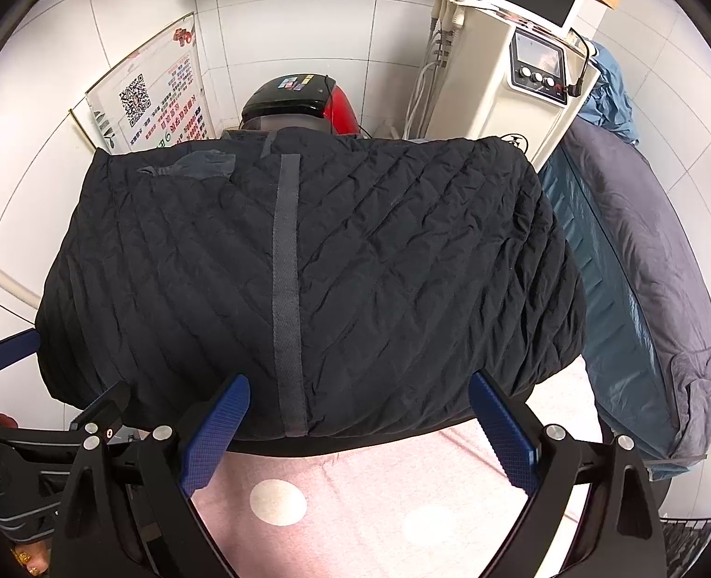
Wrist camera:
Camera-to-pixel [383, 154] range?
Looks like 0.231 metres.
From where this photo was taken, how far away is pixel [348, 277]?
I'd say 0.189 metres.
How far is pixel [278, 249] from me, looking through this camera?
It's about 0.187 metres away.
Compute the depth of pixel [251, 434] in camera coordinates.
The camera is 0.170 metres from pixel [251, 434].
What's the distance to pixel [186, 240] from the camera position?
It's roughly 0.182 metres from the lens.
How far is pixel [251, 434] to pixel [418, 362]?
~0.126 metres
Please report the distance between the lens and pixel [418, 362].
0.192 metres or so.
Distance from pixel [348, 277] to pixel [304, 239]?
About 0.040 metres, straight-line.
